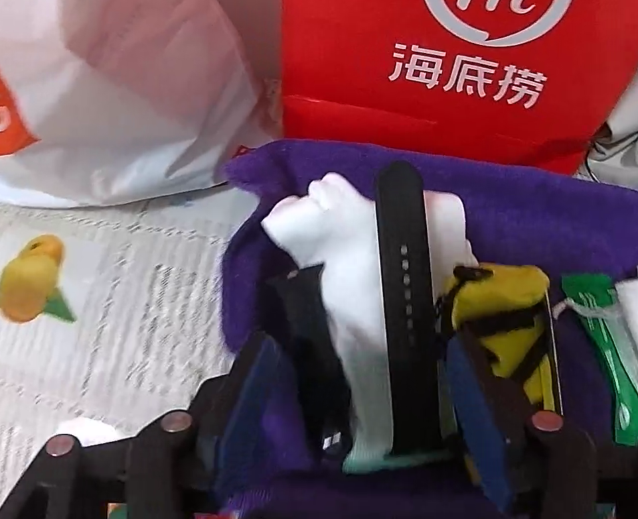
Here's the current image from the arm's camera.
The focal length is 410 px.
**Question:** Depth to point (x=307, y=373), please. In cm, please. Digits only.
**Answer:** 18.6

**Question:** Depth estimate for point (x=213, y=125), please. In cm, please. Digits only.
**Answer:** 23.5

**Question:** Range to point (x=273, y=237)? In cm, please. Digits only.
**Answer:** 16.8

**Question:** Give the depth of point (x=630, y=424) relative to the camera. In cm, please. Digits only.
**Answer:** 18.0

